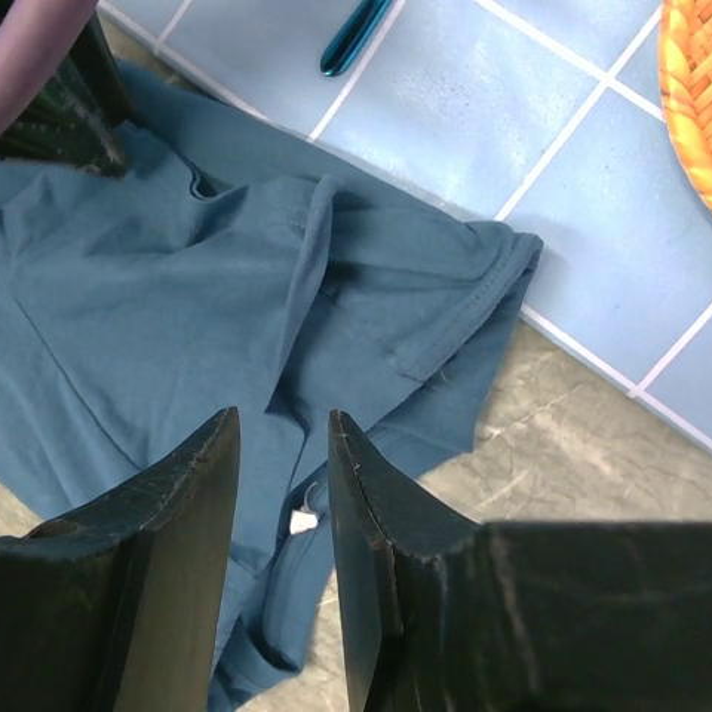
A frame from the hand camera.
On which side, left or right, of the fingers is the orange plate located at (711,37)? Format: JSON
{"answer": "right"}
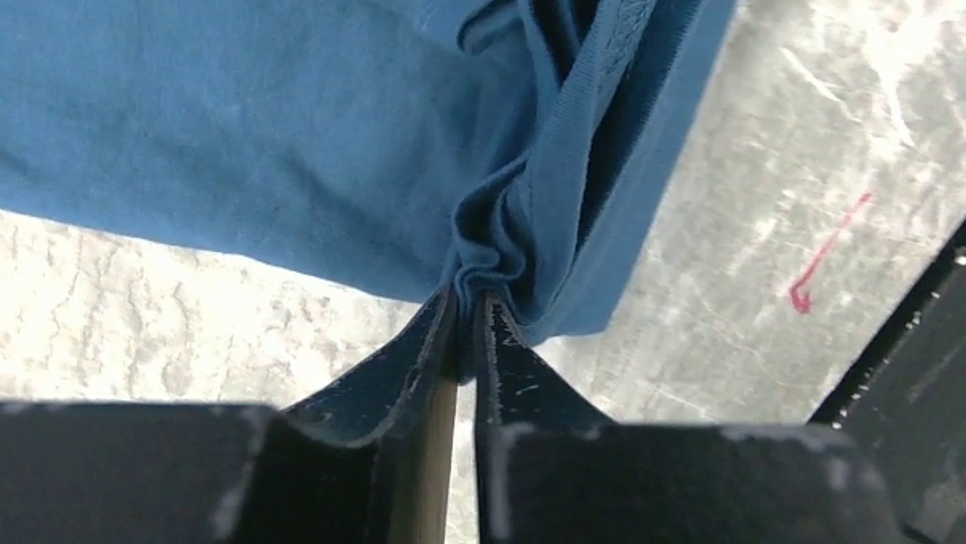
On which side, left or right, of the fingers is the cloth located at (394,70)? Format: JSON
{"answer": "left"}
